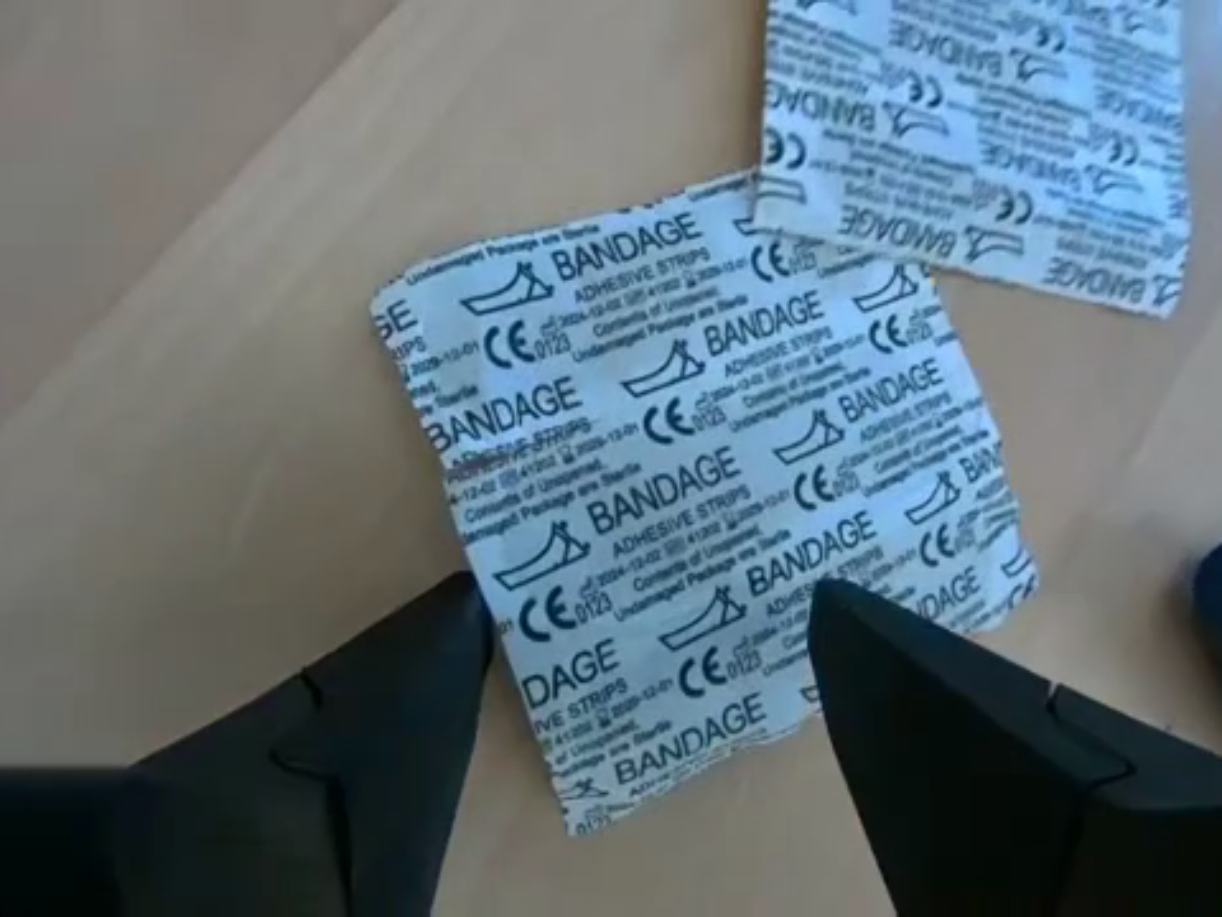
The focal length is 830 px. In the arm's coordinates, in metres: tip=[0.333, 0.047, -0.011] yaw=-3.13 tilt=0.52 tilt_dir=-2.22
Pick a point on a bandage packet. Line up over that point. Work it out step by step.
Bandage packet: pixel (701, 497)
Going straight down, the gripper lands at: (646, 610)
Offset right in the image ~ 0.006 m
Offset up in the image ~ 0.015 m
Image right, in the arm's axes = (cos(yaw), sin(yaw)) = (cos(-3.13), sin(-3.13)) = (-1.000, -0.012)
Image up, in the arm's axes = (-sin(yaw), cos(yaw)) = (0.012, -1.000)
Move = offset right * image right + offset up * image up = 0.006 * (-1.000, -0.012) + 0.015 * (0.012, -1.000) = (-0.006, -0.015) m
Goal = tip + move = (0.333, 0.047) + (-0.006, -0.015) = (0.327, 0.032) m
Length of the move = sqrt((-0.006)**2 + (-0.015)**2) = 0.016 m
Lined up to begin with (within 0.02 m)? 0.016 < 0.02, so yes
